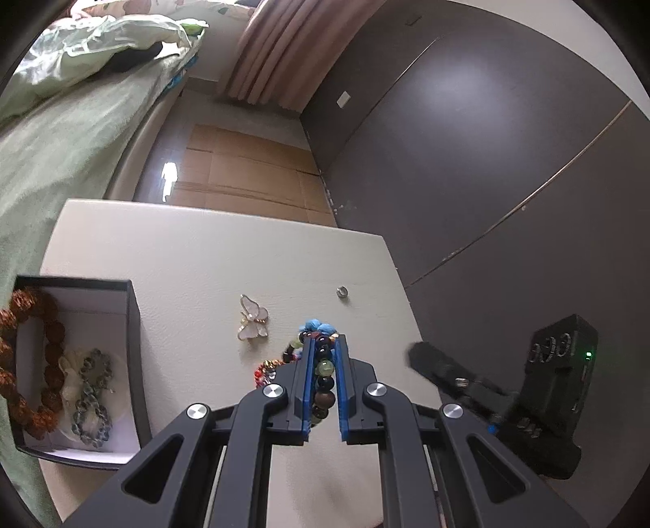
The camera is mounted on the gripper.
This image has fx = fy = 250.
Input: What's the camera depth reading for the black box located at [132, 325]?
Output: 12.4 centimeters
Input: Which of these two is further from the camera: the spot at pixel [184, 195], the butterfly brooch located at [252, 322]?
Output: The spot at pixel [184, 195]
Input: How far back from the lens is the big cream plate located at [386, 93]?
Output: Big cream plate not visible
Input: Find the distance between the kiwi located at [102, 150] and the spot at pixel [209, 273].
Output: No kiwi in this image
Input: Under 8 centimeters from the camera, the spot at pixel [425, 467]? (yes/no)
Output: Yes
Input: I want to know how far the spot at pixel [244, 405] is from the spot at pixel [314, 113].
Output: 165.1 centimeters
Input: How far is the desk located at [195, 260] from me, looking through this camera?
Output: 21.5 centimeters
